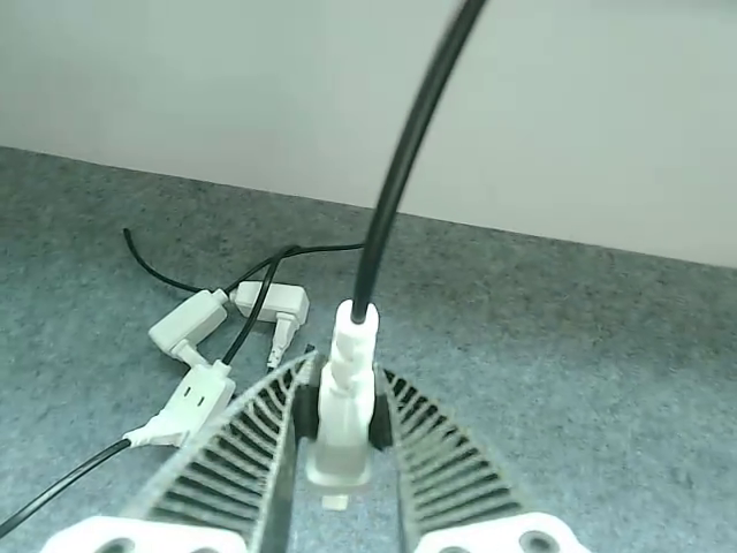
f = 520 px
The white two-prong plug at <336, 432> has a depth from the camera of five inches.
The z-distance from the camera to the surface at <477, 205> is seventeen inches.
The white two-prong plug at <336, 432> lies at a distance from the surface at <336, 166> of about thirteen inches.
